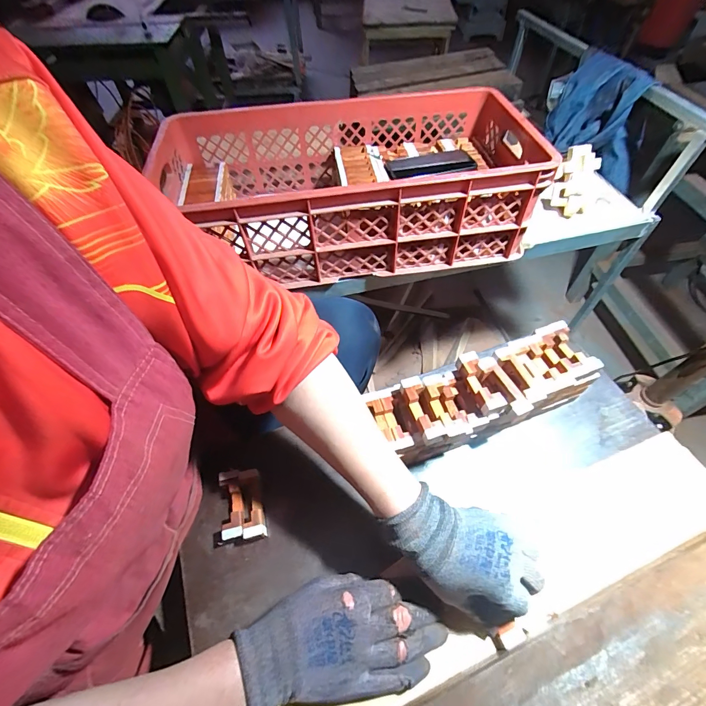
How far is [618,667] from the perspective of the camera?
320 mm

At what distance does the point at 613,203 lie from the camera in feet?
2.592

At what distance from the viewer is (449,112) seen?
756mm

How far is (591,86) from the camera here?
796 millimetres

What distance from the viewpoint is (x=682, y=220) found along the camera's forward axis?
142.2cm

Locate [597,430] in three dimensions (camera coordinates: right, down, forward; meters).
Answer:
(0.338, 0.107, 0.508)

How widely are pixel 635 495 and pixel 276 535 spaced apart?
17.55 inches

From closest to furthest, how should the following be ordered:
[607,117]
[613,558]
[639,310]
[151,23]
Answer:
[613,558] < [607,117] < [639,310] < [151,23]

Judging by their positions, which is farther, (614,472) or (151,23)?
(151,23)

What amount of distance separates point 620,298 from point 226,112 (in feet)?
4.388

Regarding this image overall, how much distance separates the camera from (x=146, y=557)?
375mm

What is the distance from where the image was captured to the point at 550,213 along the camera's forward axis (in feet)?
2.539

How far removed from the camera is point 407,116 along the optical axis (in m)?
0.742

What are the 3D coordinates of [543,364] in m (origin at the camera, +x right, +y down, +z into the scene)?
(0.243, 0.015, 0.470)

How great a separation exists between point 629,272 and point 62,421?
217.0 centimetres

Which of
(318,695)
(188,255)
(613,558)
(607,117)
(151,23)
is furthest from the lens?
(151,23)

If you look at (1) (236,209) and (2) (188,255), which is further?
(1) (236,209)

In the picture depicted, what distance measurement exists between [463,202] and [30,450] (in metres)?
0.596

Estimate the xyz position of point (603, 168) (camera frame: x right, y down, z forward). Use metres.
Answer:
(0.592, -0.436, 0.866)

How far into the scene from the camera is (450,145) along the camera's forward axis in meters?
0.771

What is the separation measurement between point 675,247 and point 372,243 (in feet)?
5.360

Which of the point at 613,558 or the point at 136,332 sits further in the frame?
the point at 613,558

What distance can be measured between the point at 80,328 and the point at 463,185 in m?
0.534
